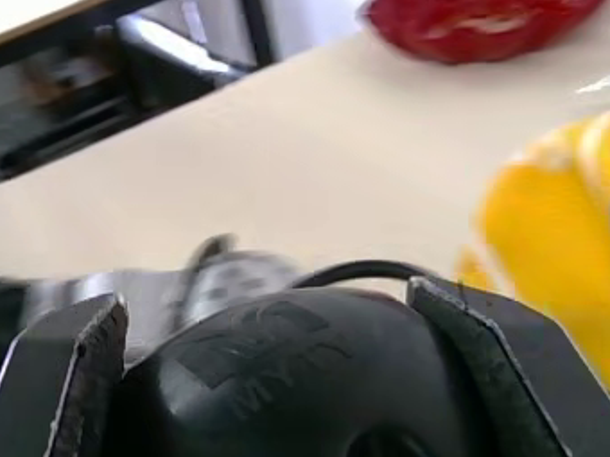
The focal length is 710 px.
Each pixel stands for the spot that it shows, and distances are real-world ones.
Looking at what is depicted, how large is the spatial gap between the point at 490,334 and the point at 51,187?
0.667m

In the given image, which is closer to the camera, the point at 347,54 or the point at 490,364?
the point at 490,364

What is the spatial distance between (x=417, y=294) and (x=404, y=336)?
0.016m

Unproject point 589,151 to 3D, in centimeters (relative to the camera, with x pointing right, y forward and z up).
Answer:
(9.2, 24.8, 2.5)

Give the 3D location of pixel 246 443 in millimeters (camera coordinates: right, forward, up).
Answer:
(-6, 69, -21)

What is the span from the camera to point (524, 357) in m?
0.073

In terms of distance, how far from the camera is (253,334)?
0.260ft

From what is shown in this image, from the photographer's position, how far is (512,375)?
7.2 cm

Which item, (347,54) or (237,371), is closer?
(237,371)

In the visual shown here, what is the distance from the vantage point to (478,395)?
3.09 inches

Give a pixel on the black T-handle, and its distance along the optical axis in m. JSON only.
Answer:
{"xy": [280, 413], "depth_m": 0.070}

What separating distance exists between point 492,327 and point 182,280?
0.219 m

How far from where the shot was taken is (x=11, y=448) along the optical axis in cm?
5.9

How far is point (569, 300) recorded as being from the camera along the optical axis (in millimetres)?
242

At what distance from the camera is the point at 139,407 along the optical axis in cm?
7.6

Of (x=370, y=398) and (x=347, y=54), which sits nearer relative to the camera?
(x=370, y=398)

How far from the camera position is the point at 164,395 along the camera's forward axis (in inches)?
2.94
